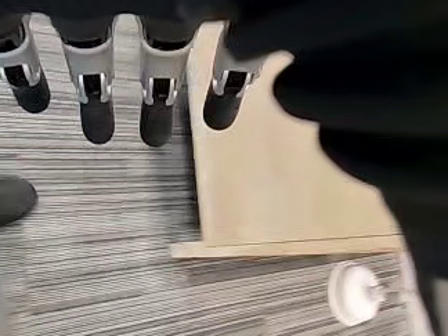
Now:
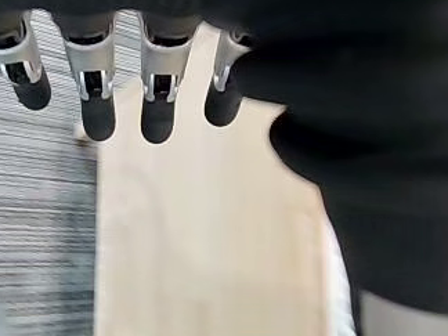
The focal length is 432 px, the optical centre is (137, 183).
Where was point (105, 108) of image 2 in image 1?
on the gripper
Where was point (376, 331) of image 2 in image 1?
on the gripper
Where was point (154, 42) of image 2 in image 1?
on the gripper
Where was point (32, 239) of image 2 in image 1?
hidden
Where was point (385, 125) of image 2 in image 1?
on the gripper
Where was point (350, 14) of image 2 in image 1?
on the gripper
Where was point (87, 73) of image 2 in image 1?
on the gripper
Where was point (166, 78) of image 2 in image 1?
on the gripper
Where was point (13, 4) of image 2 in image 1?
on the gripper
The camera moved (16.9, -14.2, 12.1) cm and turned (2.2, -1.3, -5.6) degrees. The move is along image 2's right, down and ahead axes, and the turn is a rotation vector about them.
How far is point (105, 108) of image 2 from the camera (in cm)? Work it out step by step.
Match in image 1: it moves with the camera, so can't triangulate
Depth ≈ 17.3 cm
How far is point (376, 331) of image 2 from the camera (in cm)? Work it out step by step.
Match in image 1: it moves with the camera, so can't triangulate
Depth ≈ 7.7 cm
